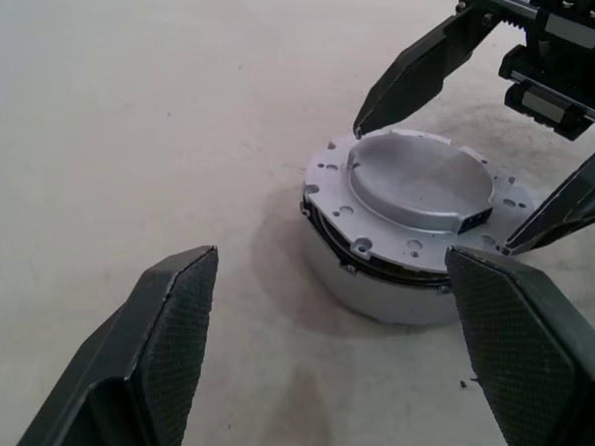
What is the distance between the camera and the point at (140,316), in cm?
It's about 6.5 cm away.

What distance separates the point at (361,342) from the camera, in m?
Maybe 0.143 m.

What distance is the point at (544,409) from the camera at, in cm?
6.2 cm.

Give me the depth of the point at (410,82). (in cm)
Estimated at 16.5 cm.

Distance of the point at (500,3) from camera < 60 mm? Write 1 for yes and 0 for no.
0

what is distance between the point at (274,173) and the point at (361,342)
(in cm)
Estimated: 9.9 cm.

